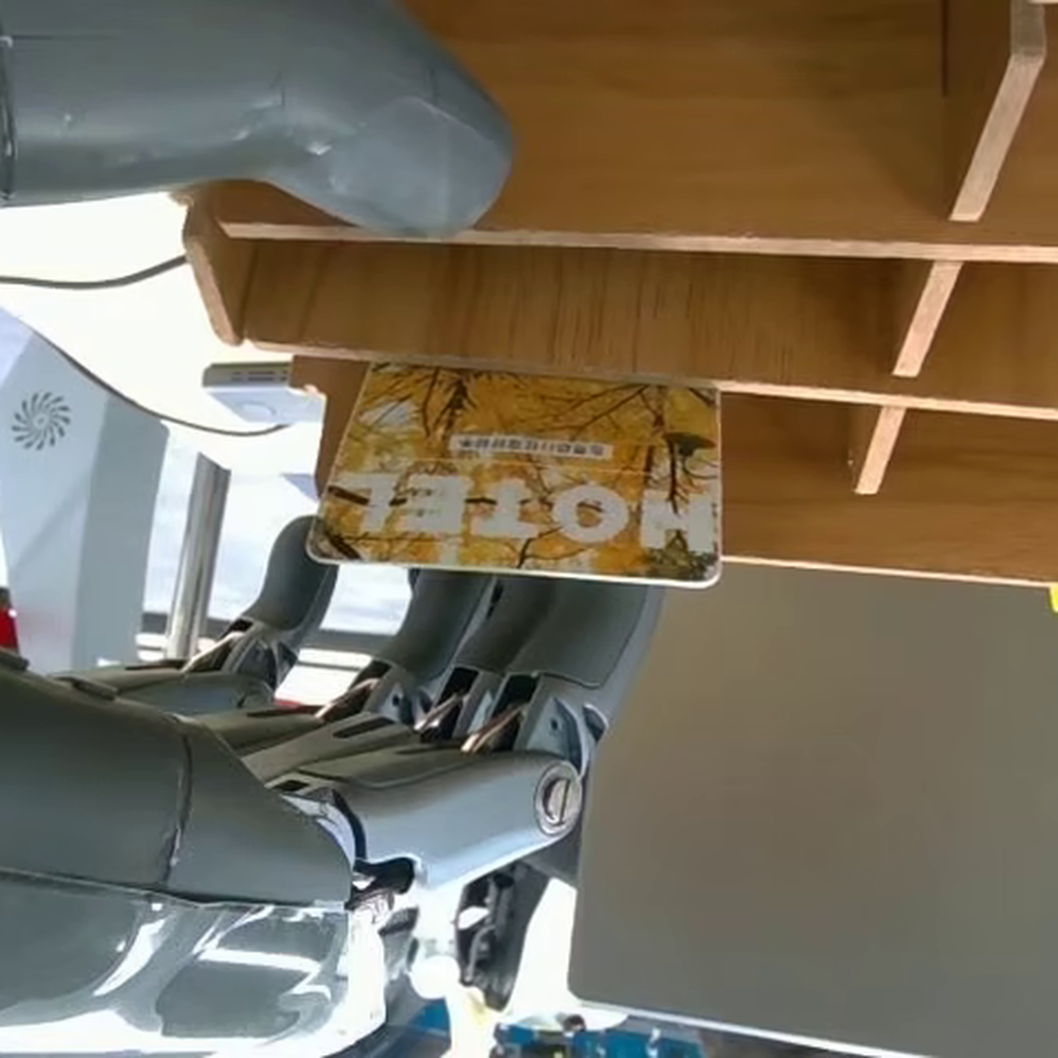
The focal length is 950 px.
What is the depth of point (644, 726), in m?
0.32
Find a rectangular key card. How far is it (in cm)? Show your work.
Position in the image: (525, 474)
Opposite edges: (337, 460), (721, 487)
Size in the image = √((721 - 337)² + (487 - 460)²) = 385 px
Actual size ≈ 5.7 cm
Distance = focal length · actual size / size in the image = 950 · 5.7 / 385 = 14.1 cm
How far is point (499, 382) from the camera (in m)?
0.15
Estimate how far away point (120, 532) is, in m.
1.35
